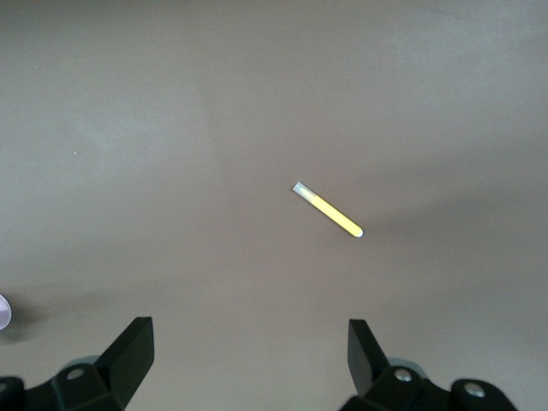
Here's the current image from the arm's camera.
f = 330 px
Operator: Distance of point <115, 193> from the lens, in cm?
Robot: 52.7 cm
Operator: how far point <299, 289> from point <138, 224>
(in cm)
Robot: 28.6 cm
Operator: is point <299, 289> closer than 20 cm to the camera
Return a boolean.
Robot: False
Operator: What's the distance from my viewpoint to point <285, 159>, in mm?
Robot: 510 mm
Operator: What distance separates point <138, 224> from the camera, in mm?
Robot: 537 mm
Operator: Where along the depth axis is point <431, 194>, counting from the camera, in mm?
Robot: 517 mm
